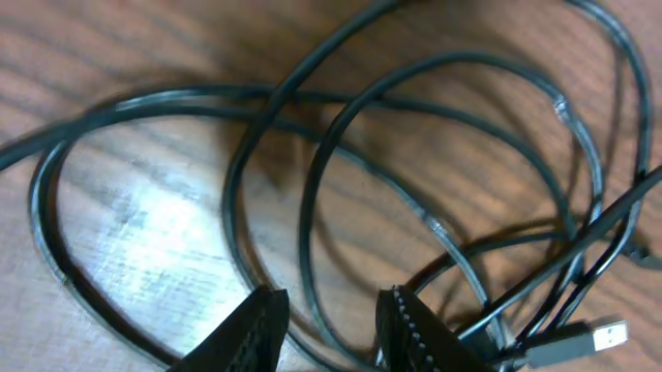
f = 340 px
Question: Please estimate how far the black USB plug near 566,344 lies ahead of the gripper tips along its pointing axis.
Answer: Around 22 mm

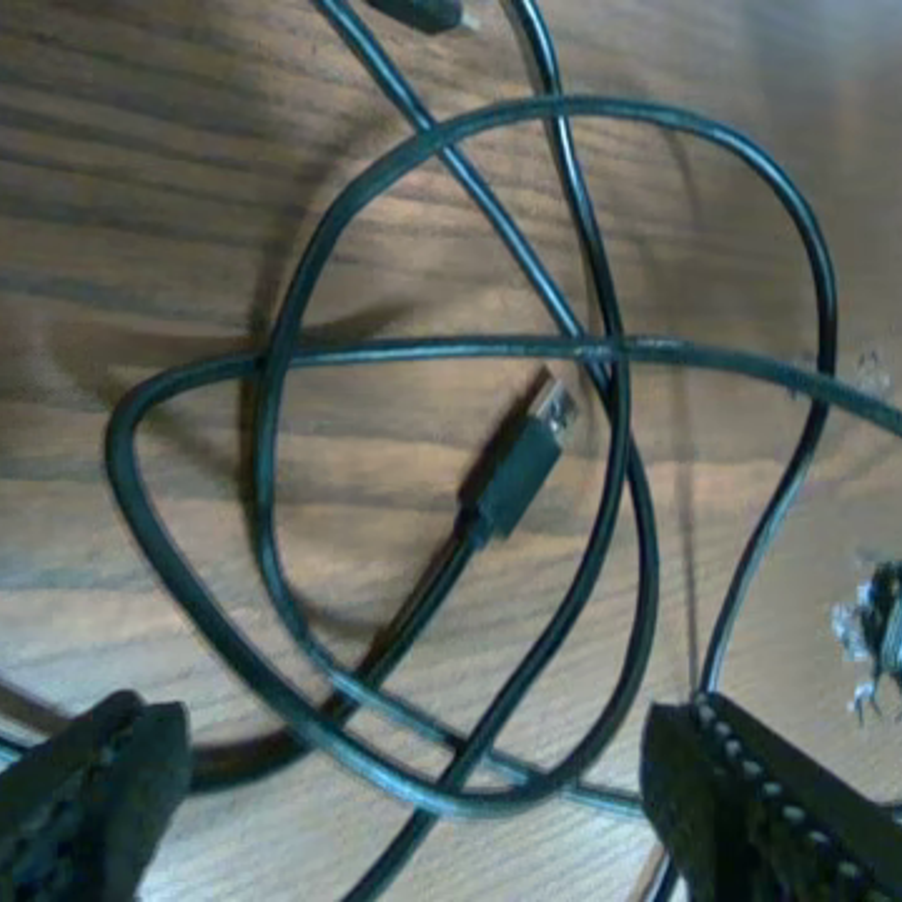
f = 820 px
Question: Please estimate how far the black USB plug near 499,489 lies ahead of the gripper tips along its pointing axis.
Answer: Around 96 mm

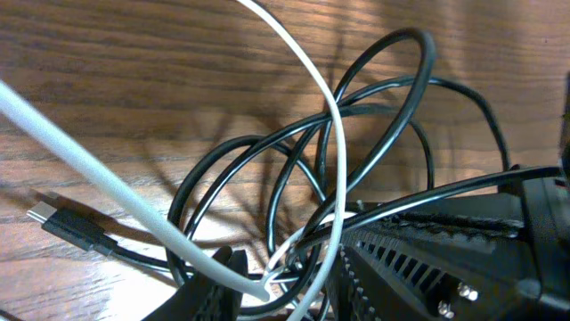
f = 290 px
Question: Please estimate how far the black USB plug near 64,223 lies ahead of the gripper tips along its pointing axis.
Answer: Around 17 mm

